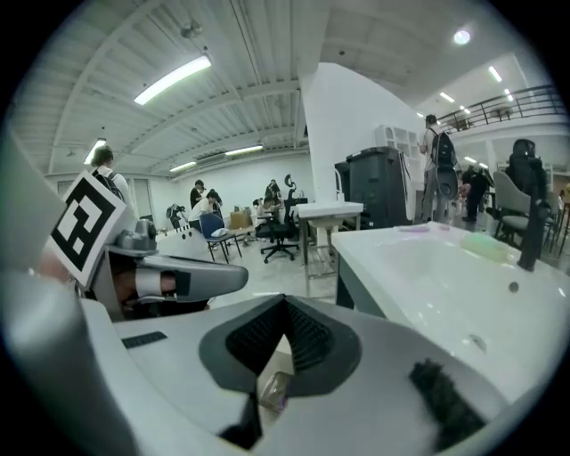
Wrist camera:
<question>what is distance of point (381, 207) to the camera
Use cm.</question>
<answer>114</answer>
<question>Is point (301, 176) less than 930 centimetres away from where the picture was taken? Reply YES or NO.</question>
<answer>YES.</answer>
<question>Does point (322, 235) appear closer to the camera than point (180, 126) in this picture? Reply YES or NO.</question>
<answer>YES.</answer>
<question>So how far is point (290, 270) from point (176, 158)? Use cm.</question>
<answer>475</answer>
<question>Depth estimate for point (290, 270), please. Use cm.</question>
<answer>162</answer>
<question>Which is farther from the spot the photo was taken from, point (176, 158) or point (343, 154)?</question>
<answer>point (176, 158)</answer>
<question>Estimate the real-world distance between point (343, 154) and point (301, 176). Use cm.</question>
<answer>246</answer>
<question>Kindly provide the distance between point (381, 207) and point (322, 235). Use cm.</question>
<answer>76</answer>
